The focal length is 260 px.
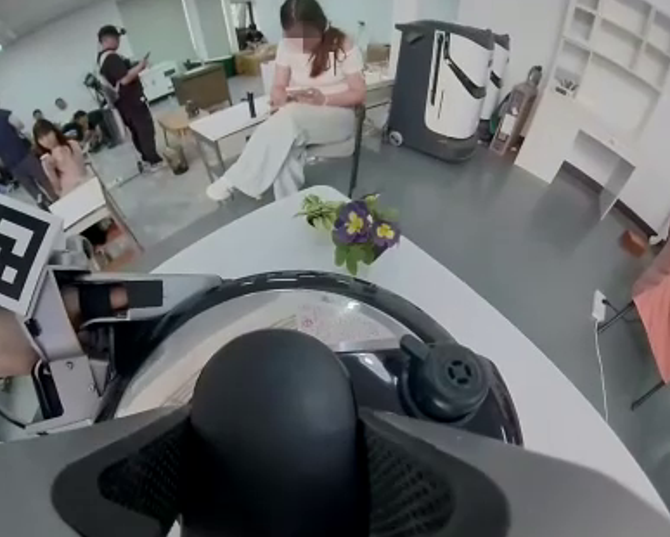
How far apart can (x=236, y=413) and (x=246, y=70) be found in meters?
7.130

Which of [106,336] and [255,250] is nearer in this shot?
[106,336]

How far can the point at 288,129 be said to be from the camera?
1.094 m

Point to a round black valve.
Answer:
[447,380]

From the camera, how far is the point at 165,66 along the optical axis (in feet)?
12.344

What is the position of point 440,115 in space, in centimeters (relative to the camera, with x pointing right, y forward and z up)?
(86.3, 190.5, 118.9)

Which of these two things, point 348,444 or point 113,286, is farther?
point 113,286

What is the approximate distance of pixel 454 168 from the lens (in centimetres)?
215.7

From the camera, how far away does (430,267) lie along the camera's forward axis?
0.469 metres

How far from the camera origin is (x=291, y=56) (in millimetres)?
1127

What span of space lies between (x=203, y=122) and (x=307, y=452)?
82.79 inches

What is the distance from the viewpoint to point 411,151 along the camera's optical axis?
229.7 cm

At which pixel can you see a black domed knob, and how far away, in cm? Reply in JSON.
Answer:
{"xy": [274, 432], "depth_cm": 6.7}

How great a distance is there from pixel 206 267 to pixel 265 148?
35.19 inches

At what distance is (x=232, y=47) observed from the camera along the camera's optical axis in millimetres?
4943

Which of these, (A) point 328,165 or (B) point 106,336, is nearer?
(B) point 106,336

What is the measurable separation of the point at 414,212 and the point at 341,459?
1876 mm

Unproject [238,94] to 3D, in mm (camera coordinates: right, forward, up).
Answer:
(-1695, 4240, 3353)

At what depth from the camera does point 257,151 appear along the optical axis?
1.163 metres
